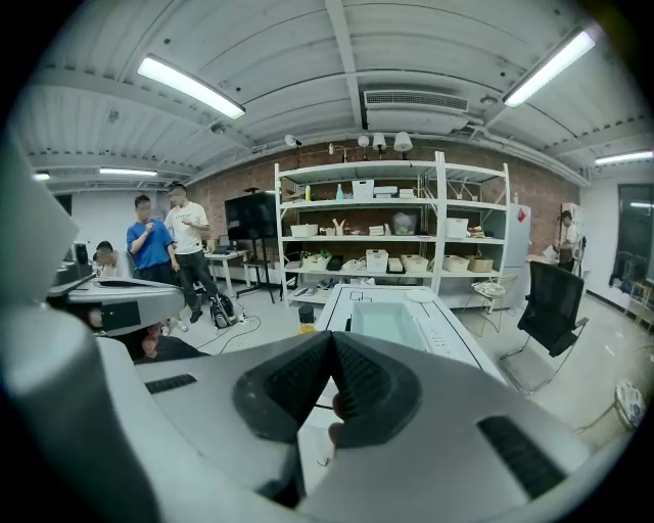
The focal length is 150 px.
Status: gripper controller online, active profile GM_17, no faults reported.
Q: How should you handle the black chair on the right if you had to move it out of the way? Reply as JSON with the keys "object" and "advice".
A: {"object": "black chair", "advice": "Grip it firmly by the frame and move it slowly, keeping it clear of people and nearby furniture."}
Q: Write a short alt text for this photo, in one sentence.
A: A wide-angle view from a robot gripper in a workshop-like room with people standing around and white shelves along a brick wall.
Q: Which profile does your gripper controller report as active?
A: GM_17
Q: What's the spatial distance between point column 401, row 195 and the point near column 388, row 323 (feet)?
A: 5.1 feet.
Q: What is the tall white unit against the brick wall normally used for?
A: Storing and displaying items
